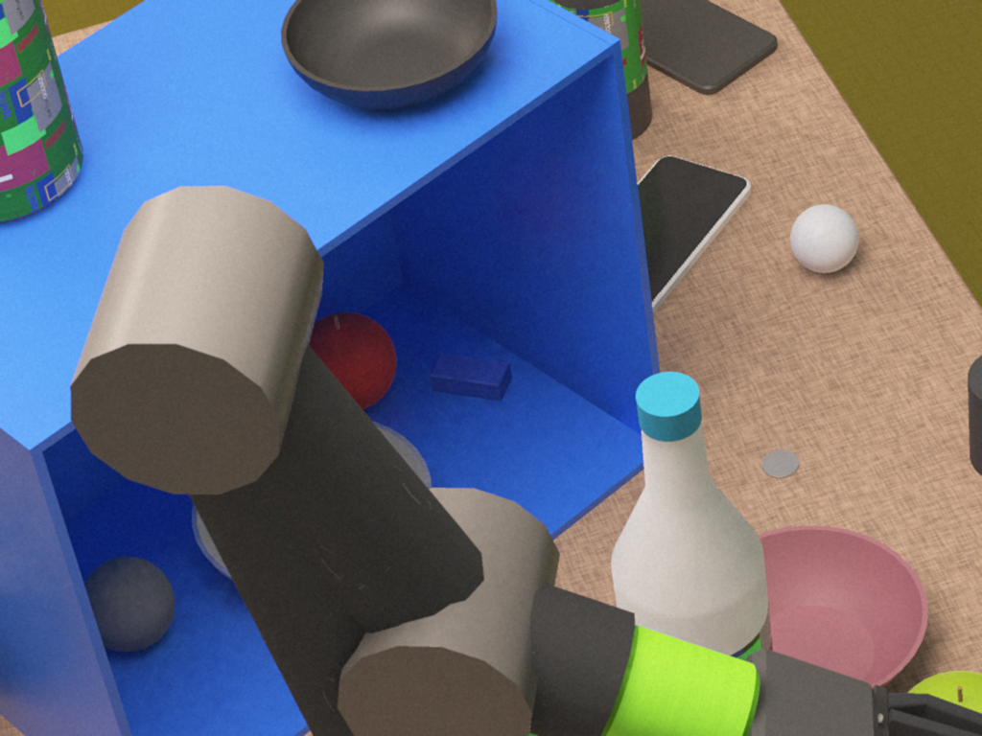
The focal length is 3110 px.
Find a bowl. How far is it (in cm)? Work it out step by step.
Pixel: (386, 47)
Edges: (285, 54), (485, 54)
Size in the image = 485 − 285 = 200 px
Actual size ≈ 10.6 cm
Distance = focal length × actual size / size in the image = 3110 × 10.6 / 200 = 164.8 cm
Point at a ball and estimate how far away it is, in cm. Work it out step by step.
Pixel: (129, 603)
Edges: (118, 556), (147, 646)
Size in the image = √((147 − 118)² + (646 − 556)²) = 95 px
Actual size ≈ 5.3 cm
Distance = focal length × actual size / size in the image = 3110 × 5.3 / 95 = 173.5 cm
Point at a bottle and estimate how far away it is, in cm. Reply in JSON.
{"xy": [689, 536], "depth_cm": 150.2}
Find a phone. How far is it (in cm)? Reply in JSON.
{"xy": [702, 43], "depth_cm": 213.0}
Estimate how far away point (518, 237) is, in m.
1.844
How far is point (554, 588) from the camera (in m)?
1.281
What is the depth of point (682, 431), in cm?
146.3
